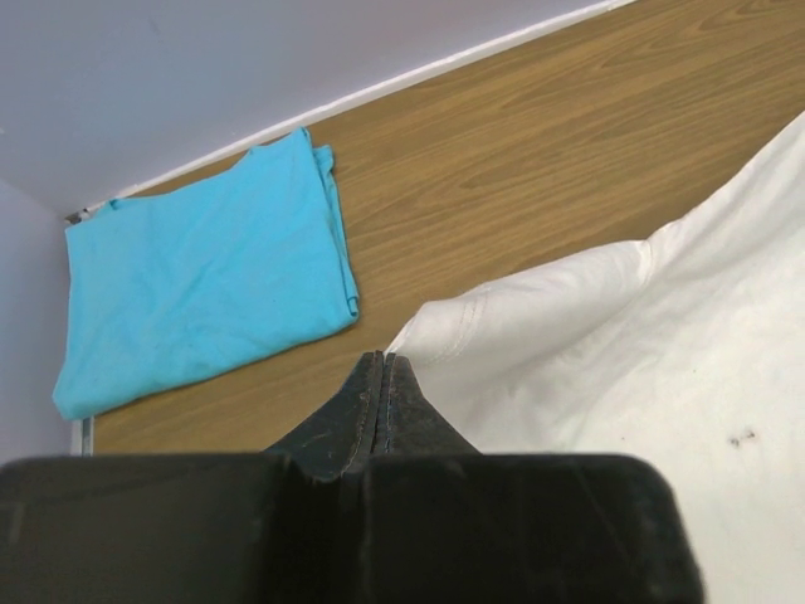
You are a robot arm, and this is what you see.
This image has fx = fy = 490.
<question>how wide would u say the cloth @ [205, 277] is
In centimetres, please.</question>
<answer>roughly 25.1 centimetres</answer>
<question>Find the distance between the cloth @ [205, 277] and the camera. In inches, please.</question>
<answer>roughly 16.5 inches</answer>
